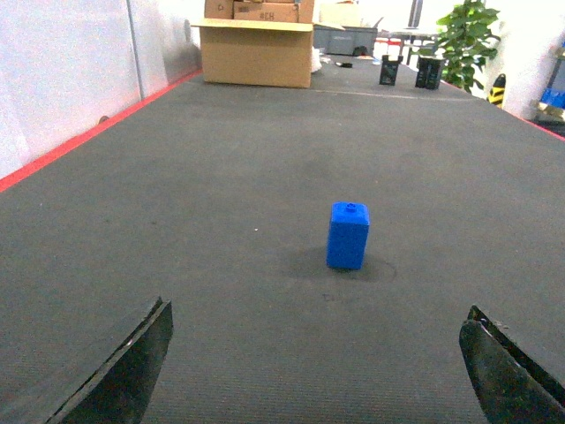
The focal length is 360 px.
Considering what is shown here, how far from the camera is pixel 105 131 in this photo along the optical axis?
2.903ft

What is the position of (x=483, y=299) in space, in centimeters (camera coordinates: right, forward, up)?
(22.5, 41.1, -9.2)

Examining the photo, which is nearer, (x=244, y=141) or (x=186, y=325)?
(x=186, y=325)

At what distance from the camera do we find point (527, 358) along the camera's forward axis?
0.077 metres

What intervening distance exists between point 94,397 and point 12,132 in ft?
2.563

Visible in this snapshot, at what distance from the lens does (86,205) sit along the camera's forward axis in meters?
0.562

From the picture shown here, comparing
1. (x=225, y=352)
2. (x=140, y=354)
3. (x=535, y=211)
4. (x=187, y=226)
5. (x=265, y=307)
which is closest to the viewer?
(x=140, y=354)

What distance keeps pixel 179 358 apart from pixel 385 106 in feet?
3.895

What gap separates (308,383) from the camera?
31.5cm

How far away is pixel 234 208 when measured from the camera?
57.0cm

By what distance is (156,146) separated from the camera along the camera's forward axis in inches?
31.88

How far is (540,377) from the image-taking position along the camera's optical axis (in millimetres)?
73

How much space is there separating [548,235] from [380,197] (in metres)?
0.263

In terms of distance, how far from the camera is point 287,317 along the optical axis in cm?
37.6

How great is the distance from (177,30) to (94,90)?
2.498 feet

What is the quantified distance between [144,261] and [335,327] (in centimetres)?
25.1

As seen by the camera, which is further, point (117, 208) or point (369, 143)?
point (369, 143)

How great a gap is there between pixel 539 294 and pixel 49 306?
0.557 meters

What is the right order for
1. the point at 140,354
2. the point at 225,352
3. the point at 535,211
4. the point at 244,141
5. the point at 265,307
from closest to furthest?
the point at 140,354, the point at 225,352, the point at 265,307, the point at 535,211, the point at 244,141

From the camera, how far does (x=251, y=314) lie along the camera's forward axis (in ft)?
1.238

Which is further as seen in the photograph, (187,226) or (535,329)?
(187,226)

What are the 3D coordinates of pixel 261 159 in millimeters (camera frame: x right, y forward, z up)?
(-61, 766, 133)

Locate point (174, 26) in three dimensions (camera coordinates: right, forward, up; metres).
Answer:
(-0.479, 1.467, 0.813)
